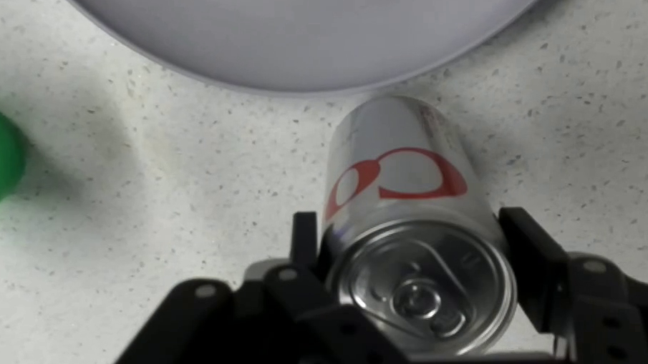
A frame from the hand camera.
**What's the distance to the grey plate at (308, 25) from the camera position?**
21.9cm.

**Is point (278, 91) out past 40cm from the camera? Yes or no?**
No.

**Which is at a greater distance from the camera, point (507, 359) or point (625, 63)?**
Point (625, 63).

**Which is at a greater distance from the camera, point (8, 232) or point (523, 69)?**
Point (8, 232).

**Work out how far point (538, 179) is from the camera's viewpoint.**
24.9cm.

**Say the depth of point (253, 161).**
25.3cm.

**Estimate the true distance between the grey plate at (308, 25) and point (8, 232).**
19.6cm.

